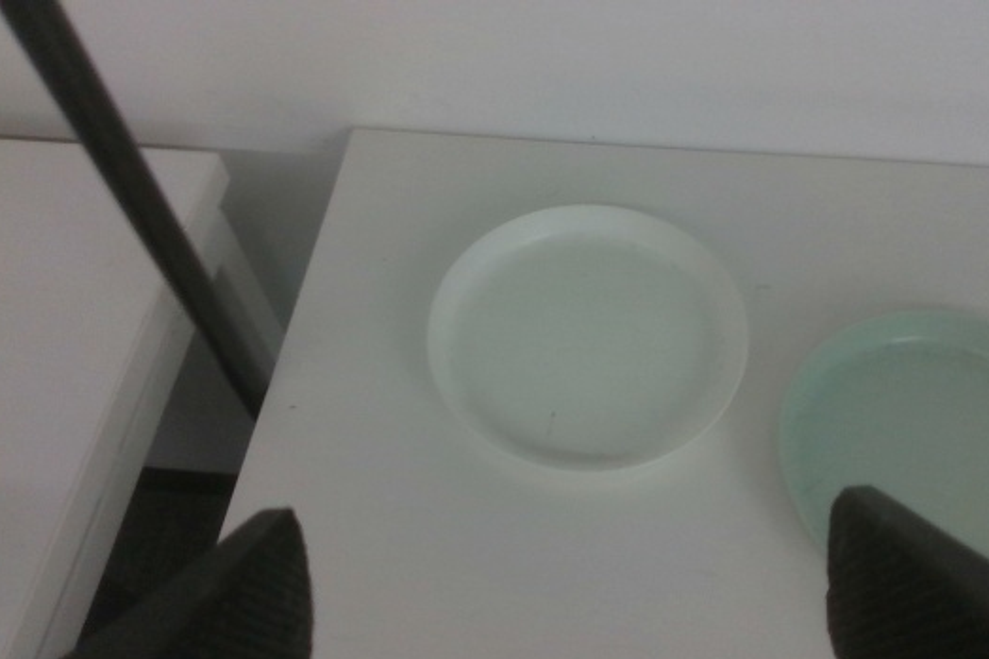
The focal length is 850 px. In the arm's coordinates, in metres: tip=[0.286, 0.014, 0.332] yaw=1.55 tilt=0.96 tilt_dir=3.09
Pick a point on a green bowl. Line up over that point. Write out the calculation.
Green bowl: pixel (967, 450)
Where the gripper would land: below the image
Error right in the image ≈ 0.244 m
Error up in the image ≈ 0.176 m
Image right, in the arm's axes = (cos(yaw), sin(yaw)) = (cos(1.55), sin(1.55)) = (0.021, 1.000)
Image up, in the arm's axes = (-sin(yaw), cos(yaw)) = (-1.000, 0.021)
Move = error right × image right + error up × image up = 0.244 × (0.021, 1.000) + 0.176 × (-1.000, 0.021) = (-0.171, 0.248) m
New position = tip + move = (0.286, 0.014) + (-0.171, 0.248) = (0.115, 0.262) m
Distance to move = √((-0.171)² + 0.248²) = 0.301 m
Lined up before moving (within 0.02 m)? 0.301 ≥ 0.02, so no
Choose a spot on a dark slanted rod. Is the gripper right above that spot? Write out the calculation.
Dark slanted rod: pixel (134, 189)
Where the gripper would land: below the image
Error right in the image ≈ -0.174 m
Error up in the image ≈ 0.224 m
Image right, in the arm's axes = (cos(yaw), sin(yaw)) = (cos(1.55), sin(1.55)) = (0.021, 1.000)
Image up, in the arm's axes = (-sin(yaw), cos(yaw)) = (-1.000, 0.021)
Move = error right × image right + error up × image up = -0.174 × (0.021, 1.000) + 0.224 × (-1.000, 0.021) = (-0.228, -0.169) m
New position = tip + move = (0.286, 0.014) + (-0.228, -0.169) = (0.058, -0.155) m
Distance to move = √((-0.228)² + (-0.169)²) = 0.284 m
Lined up (within 0.02 m)? 0.284 ≥ 0.02, so no
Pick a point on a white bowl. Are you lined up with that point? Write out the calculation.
White bowl: pixel (587, 338)
Where the gripper would land: below the image
Error right in the image ≈ 0.033 m
Error up in the image ≈ 0.256 m
Image right, in the arm's axes = (cos(yaw), sin(yaw)) = (cos(1.55), sin(1.55)) = (0.021, 1.000)
Image up, in the arm's axes = (-sin(yaw), cos(yaw)) = (-1.000, 0.021)
Move = error right × image right + error up × image up = 0.033 × (0.021, 1.000) + 0.256 × (-1.000, 0.021) = (-0.255, 0.038) m
New position = tip + move = (0.286, 0.014) + (-0.255, 0.038) = (0.031, 0.052) m
Distance to move = √((-0.255)² + 0.038²) = 0.258 m
Lined up (within 0.02 m)? 0.258 ≥ 0.02, so no
